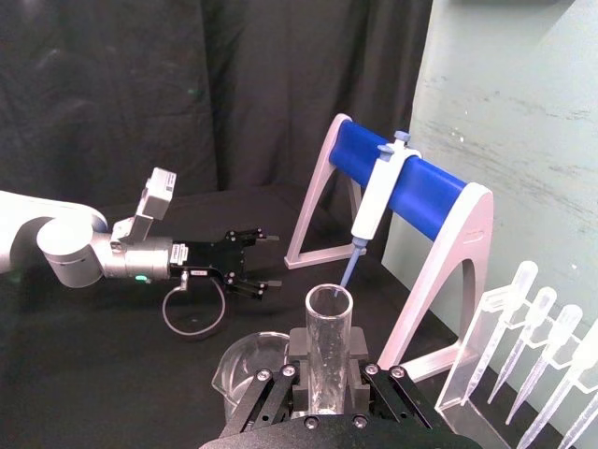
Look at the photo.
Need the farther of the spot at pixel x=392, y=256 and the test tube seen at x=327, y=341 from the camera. spot at pixel x=392, y=256
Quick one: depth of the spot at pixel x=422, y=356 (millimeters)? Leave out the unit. 528
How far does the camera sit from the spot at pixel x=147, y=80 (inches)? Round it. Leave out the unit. 29
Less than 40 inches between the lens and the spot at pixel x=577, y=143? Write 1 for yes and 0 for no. 1
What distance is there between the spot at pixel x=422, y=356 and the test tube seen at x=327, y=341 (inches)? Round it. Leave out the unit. 18
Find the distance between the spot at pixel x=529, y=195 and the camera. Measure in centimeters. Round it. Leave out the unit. 70
